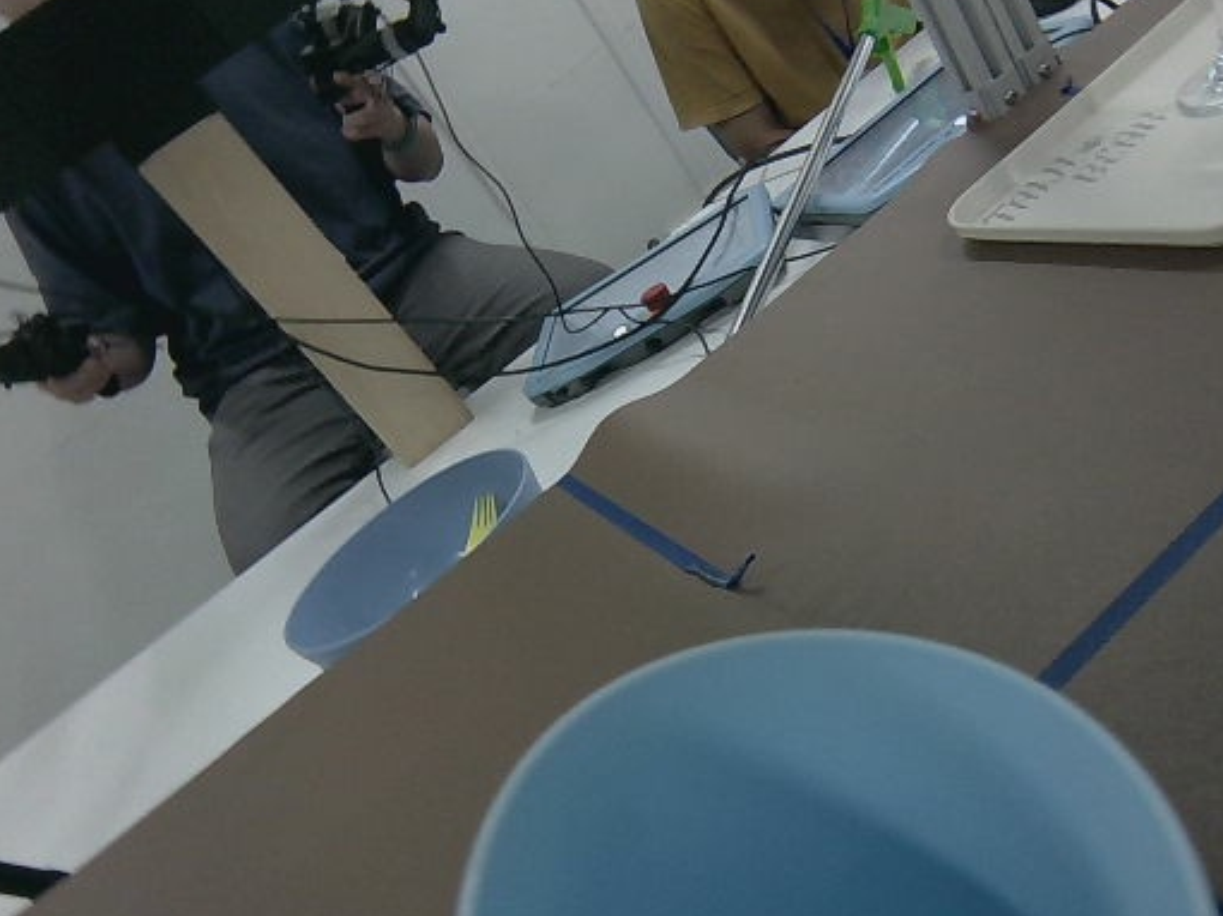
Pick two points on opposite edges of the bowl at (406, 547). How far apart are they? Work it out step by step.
Real size ≈ 19.3 cm
Edges: (291, 644), (519, 453)
Size in the image = √((519 - 291)² + (644 - 453)²) = 297 px
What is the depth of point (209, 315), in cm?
148.8
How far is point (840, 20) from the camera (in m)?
1.643
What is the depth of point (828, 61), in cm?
166.4
